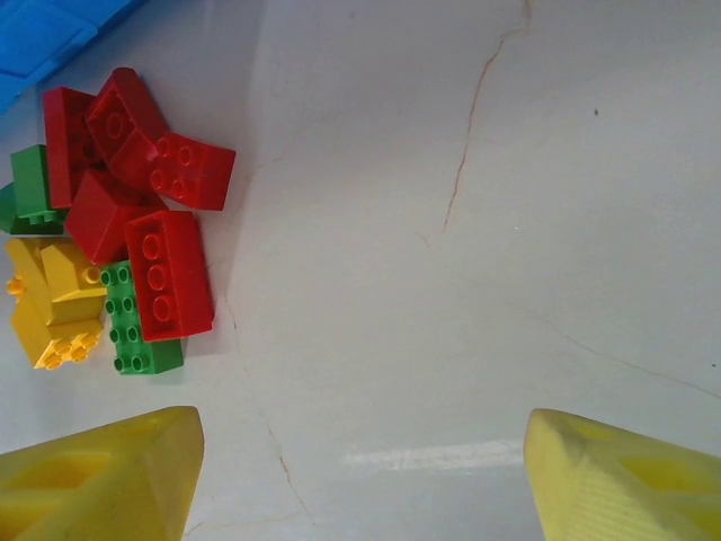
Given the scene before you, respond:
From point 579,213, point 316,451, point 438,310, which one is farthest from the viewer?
point 316,451

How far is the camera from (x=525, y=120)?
158 millimetres

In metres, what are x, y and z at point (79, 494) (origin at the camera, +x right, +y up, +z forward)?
(-0.038, -0.030, 0.060)

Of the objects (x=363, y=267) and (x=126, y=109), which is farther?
(x=126, y=109)

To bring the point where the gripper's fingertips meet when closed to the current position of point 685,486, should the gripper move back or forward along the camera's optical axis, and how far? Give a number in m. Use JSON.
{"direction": "back", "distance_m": 0.025}

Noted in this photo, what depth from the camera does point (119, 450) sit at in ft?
0.23

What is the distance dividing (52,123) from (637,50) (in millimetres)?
277

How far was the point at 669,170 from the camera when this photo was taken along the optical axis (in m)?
0.14

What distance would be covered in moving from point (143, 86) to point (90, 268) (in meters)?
0.11

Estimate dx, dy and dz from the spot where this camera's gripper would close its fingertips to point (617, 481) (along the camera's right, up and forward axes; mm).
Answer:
(36, 3, -31)

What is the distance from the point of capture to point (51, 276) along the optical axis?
0.25 metres

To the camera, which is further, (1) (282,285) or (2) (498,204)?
(1) (282,285)

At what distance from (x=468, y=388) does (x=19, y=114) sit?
352 mm

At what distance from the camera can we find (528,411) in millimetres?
165

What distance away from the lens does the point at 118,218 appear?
22.5 cm

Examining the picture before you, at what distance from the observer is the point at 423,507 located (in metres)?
0.19

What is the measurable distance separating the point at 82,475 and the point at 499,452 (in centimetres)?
14.6

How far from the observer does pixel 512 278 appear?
0.540 ft

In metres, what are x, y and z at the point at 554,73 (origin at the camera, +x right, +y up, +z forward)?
(0.068, 0.068, 0.153)

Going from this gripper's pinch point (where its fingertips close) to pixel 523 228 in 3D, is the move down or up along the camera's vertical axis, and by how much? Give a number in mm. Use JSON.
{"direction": "up", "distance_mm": 49}

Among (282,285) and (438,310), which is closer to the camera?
(438,310)

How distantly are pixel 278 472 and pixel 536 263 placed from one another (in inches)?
6.40

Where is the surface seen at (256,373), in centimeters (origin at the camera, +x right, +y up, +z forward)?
(-5.2, -5.3, 22.7)

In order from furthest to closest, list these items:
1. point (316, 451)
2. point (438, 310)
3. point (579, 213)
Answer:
point (316, 451), point (438, 310), point (579, 213)

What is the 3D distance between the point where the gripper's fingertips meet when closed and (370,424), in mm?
110

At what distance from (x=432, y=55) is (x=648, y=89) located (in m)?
0.08

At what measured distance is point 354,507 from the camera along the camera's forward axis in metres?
0.20
